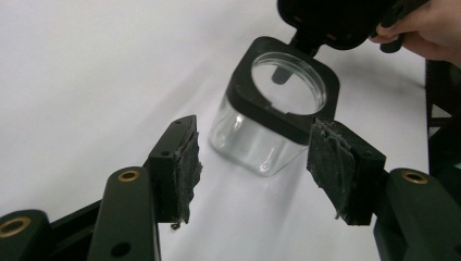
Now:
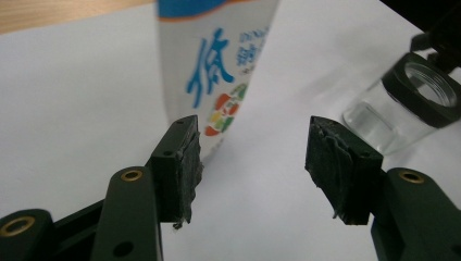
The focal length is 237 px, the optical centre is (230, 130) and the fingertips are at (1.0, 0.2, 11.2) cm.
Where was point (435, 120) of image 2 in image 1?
[301, 136]
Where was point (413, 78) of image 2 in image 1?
[280, 70]
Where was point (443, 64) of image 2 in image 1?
[304, 43]
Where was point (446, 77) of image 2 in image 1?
[311, 62]
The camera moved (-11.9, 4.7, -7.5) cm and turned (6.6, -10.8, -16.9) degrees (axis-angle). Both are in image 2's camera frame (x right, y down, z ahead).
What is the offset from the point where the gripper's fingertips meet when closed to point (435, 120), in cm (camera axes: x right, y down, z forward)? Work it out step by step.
Same point in image 1: (301, 136)
Lens distortion: small
Corrected for the turn = (301, 136) rotated by (-6.6, 10.8, 16.9) degrees = (344, 194)
Parallax in x = 344 - 435 = -91 px
Pixels from centre = 344 - 230 = 114 px
Depth = (focal length × move right - pixels from centre × move ahead) / parallax = (237 × (-11.9) - 114 × (-7.5)) / (-91) = (-2820.3 - (-855)) / (-91) = -1965.3 / (-91) = 21.6 cm
Right of the camera ≈ 18.9 cm
Down from the camera ≈ -1.0 cm
Offset = (right, down, depth) - fingertips = (18.9, -1.0, 21.6) - (1.0, 0.2, 11.2) = (17.9, -1.2, 10.4) cm
Would closing now pinch that exact spot? no
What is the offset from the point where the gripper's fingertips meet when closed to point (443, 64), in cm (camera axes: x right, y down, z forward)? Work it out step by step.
Same point in image 1: (304, 43)
Lens distortion: small
Corrected for the turn = (304, 43) rotated by (-6.6, 10.8, 16.9) degrees = (373, 99)
Parallax in x = 373 - 443 = -70 px
Pixels from centre = 373 - 230 = 143 px
Depth = (focal length × move right - pixels from centre × move ahead) / parallax = (237 × (-11.9) - 143 × (-7.5)) / (-70) = (-2820.3 - (-1072.5)) / (-70) = -1747.8 / (-70) = 25.0 cm
Right of the camera ≈ 22.7 cm
Down from the camera ≈ -7.0 cm
Offset = (right, down, depth) - fingertips = (22.7, -7.0, 25.0) - (1.0, 0.2, 11.2) = (21.7, -7.2, 13.8) cm
Would closing now pinch that exact spot? no
